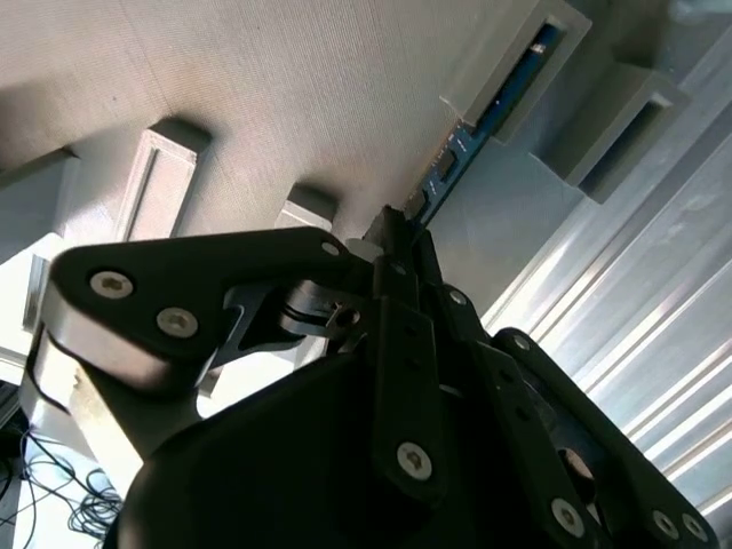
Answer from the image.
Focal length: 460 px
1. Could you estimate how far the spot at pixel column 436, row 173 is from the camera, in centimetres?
around 14.1 centimetres
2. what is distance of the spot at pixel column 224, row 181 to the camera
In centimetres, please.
around 15.6 centimetres
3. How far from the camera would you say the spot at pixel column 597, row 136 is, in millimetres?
around 123 millimetres
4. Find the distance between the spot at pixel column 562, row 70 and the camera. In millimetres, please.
around 135 millimetres
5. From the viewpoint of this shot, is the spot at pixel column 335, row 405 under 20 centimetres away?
yes
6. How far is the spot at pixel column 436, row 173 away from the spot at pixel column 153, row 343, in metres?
around 0.099 metres
